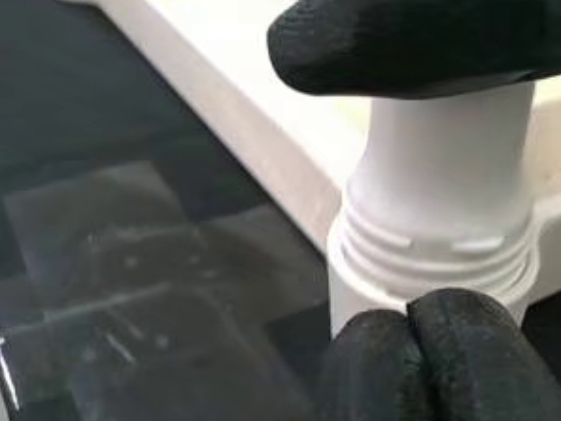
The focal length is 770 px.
Query: Find the depth of the spot at (271, 184). (in cm) Roughly is fine. Tell me briefly.
Result: 27cm or so.
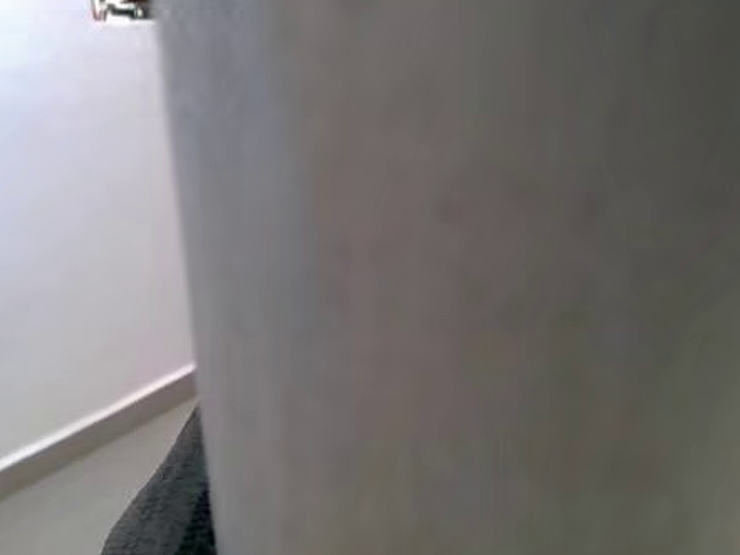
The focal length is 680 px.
Query: Find the depth of the spot at (724, 106). (in cm) Roughly is fine. Tell me briefly.
Result: 4cm or so.
